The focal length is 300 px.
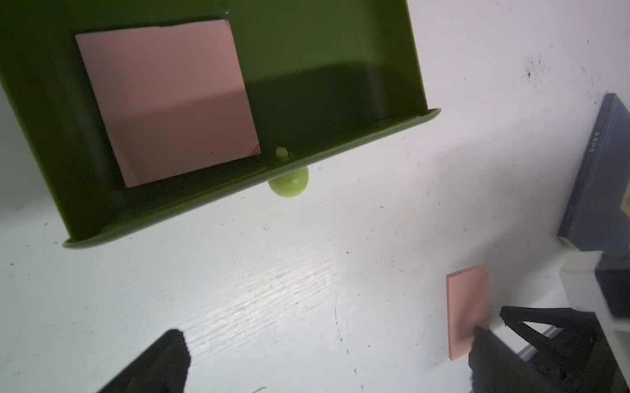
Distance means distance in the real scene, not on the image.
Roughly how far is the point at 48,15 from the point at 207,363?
207 mm

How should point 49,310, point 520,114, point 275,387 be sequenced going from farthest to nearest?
1. point 520,114
2. point 275,387
3. point 49,310

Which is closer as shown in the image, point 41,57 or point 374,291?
point 41,57

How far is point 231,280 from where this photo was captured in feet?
0.684

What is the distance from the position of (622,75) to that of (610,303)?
0.346m

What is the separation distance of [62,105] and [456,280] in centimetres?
31.4

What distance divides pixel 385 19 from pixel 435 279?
0.210 metres

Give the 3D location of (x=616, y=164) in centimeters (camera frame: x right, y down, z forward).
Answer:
(38.4, -3.8, 34.9)

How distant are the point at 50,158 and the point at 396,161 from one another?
211 millimetres

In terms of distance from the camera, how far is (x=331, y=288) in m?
0.236

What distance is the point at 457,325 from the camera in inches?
11.30

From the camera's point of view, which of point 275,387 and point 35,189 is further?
point 275,387

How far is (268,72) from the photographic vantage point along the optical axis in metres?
0.196

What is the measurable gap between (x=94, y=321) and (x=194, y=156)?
10.3 centimetres

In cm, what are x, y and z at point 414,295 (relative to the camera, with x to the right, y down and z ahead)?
(8.9, 8.1, 26.5)

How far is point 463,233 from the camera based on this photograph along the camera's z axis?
279 mm

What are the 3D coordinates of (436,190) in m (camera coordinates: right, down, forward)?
(0.110, -0.006, 0.262)

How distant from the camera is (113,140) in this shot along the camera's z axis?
174mm

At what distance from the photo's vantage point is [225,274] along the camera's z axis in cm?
20.7

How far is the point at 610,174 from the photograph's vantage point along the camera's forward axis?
346 millimetres

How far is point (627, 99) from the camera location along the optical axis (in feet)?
1.185

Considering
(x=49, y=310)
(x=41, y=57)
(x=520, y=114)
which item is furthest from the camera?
(x=520, y=114)
